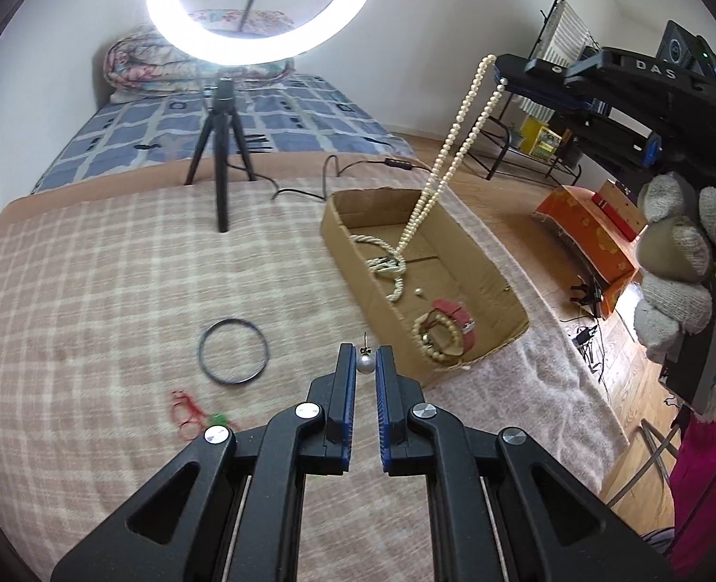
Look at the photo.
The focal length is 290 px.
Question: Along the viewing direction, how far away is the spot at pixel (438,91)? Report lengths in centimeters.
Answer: Its depth is about 159.5 cm.

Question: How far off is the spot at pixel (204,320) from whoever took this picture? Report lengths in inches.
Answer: 10.6 in or so.

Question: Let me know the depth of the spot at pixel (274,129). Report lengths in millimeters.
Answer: It's 638 mm away.

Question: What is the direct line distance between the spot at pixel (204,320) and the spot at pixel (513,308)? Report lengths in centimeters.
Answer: Estimated: 35.6 cm.

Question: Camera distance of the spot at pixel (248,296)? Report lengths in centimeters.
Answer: Around 30.4 cm.

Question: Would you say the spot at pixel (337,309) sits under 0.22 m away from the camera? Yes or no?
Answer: No.

